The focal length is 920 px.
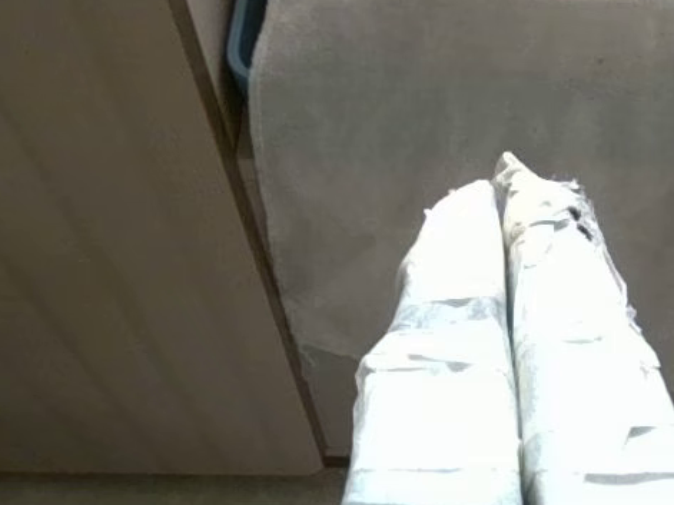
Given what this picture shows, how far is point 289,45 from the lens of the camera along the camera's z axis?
1.129 ft

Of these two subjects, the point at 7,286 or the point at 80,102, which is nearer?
the point at 80,102

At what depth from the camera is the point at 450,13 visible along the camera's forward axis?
326mm

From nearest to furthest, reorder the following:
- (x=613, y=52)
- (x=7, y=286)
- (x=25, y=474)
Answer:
(x=613, y=52) → (x=7, y=286) → (x=25, y=474)

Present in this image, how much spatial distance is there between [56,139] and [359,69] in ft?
0.388

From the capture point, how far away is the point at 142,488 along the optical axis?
740 mm

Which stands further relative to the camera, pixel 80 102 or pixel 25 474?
pixel 25 474

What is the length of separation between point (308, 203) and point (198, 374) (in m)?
0.181

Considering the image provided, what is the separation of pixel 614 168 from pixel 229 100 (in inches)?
6.17

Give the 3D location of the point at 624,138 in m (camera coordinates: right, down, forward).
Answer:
(0.113, -0.045, 0.349)

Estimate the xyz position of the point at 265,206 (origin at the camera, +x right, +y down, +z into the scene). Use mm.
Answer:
(-31, -20, 405)

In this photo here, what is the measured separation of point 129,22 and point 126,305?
7.85 inches

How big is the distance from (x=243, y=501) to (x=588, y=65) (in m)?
0.506

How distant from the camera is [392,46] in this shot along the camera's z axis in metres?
0.337

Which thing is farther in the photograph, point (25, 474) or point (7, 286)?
point (25, 474)

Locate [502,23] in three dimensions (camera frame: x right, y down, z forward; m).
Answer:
(0.060, -0.082, 0.323)

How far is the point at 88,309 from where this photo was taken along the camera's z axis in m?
0.477

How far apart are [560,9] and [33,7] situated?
0.576 feet

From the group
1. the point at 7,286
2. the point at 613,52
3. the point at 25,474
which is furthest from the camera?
the point at 25,474

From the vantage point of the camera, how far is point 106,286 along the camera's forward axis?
0.455 metres

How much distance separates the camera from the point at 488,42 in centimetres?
32.8

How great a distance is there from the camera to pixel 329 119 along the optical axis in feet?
1.183

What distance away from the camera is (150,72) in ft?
1.064
